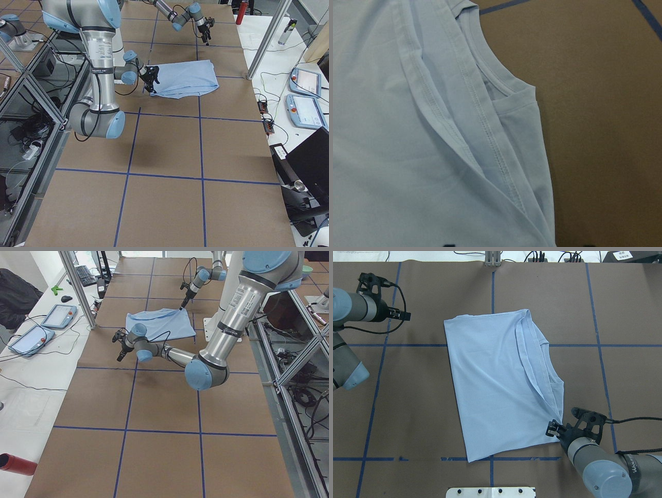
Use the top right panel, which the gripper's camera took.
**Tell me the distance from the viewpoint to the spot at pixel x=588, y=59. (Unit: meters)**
0.259 meters

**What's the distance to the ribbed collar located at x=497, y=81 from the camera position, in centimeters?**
26.7 centimeters

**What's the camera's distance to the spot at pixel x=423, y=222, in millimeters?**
211 millimeters

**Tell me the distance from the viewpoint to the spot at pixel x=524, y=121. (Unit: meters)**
0.237 meters

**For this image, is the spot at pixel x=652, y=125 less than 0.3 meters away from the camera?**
Yes

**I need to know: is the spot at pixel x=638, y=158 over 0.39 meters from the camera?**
No

